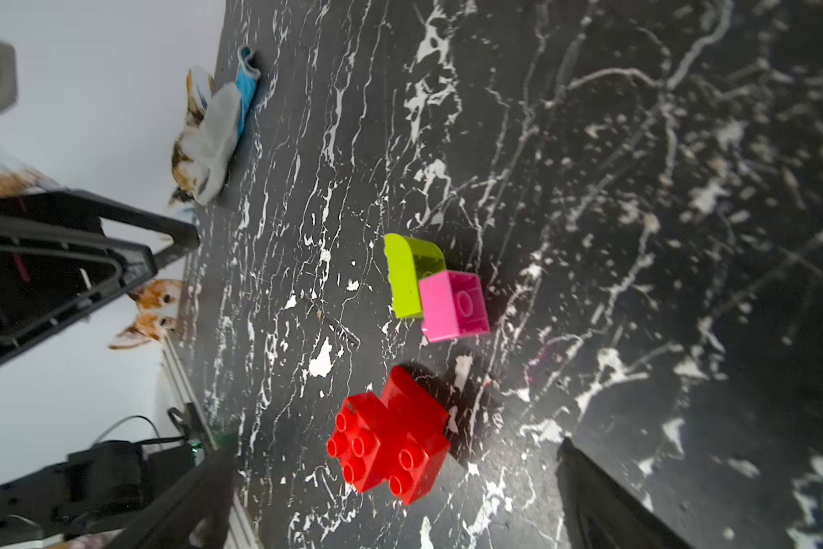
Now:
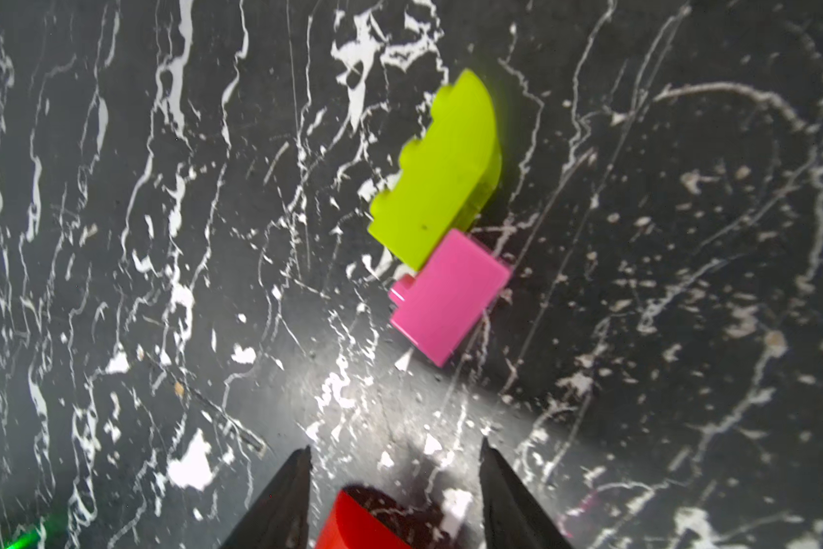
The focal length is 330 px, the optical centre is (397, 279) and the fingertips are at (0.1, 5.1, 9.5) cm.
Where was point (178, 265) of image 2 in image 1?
[325, 238]
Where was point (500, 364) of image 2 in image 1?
[488, 266]
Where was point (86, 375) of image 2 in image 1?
[275, 312]
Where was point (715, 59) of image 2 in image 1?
[600, 58]
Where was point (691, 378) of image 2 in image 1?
[600, 255]
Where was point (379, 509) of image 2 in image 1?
[419, 376]
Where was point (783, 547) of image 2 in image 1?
[671, 371]
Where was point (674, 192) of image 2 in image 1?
[582, 139]
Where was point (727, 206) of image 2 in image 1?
[613, 141]
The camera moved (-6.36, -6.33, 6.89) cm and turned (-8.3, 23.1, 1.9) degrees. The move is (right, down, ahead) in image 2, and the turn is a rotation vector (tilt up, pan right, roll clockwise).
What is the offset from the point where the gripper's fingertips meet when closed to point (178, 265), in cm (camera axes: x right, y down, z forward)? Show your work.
Same point in image 1: (325, 238)
Lens distortion: small
Corrected for the turn = (325, 238) rotated by (8.3, -23.1, -1.9) degrees = (154, 179)
Disparity in y = 179 - 265 = -86 px
Pixels from centre = 179 - 279 = -100 px
Depth = (focal length × move down - pixels from centre × move ahead) / disparity = (330 × (-6.33) - (-100) × 6.89) / (-86) = (-2088.9 - (-689)) / (-86) = -1399.9 / (-86) = 16.3 cm
Right of the camera = (x - centre x) × depth / focal length = (178 - 397) × 16.3 / 330 = -10.8 cm
Down from the camera = (y - centre y) × depth / focal length = (265 - 279) × 16.3 / 330 = -0.7 cm
From the fingertips = (right, down, depth) - fingertips = (-10.8, -0.7, 16.3) - (0.1, 5.1, 9.5) = (-10.9, -5.8, 6.8) cm
Between the fingers? no
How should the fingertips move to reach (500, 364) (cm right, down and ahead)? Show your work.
Same point in image 1: (488, 266)
Lens distortion: small
Corrected for the turn = (488, 266) rotated by (8.3, -23.1, -1.9) degrees = (351, 217)
Disparity in x = 351 - 500 = -149 px
Pixels from centre = 351 - 397 = -46 px
Depth = (focal length × move right - pixels from centre × move ahead) / disparity = (330 × (-6.36) - (-46) × 6.89) / (-149) = (-2098.8 - (-316.94)) / (-149) = -1781.86 / (-149) = 12.0 cm
Right of the camera ≈ 3.7 cm
Down from the camera ≈ 2.9 cm
From the fingertips = (right, down, depth) - fingertips = (3.7, 2.9, 12.0) - (0.1, 5.1, 9.5) = (3.6, -2.2, 2.5) cm
Between the fingers? no
